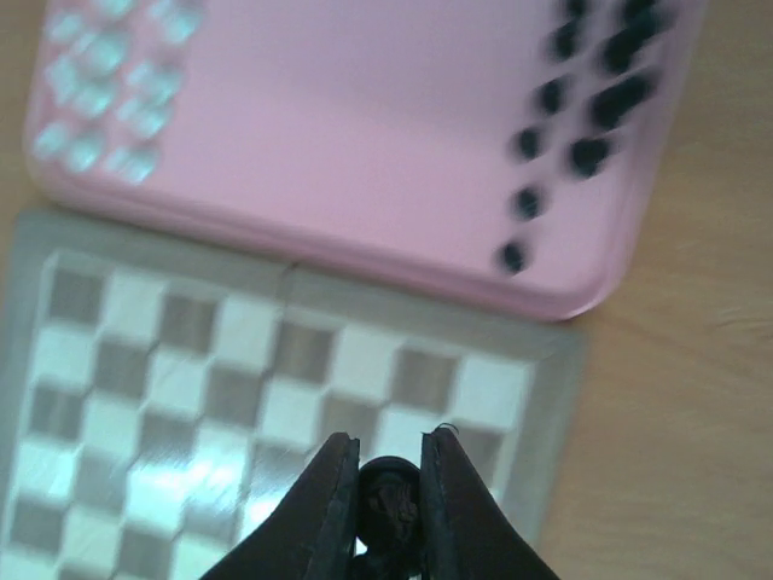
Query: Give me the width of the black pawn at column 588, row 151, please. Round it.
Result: 0.02 m
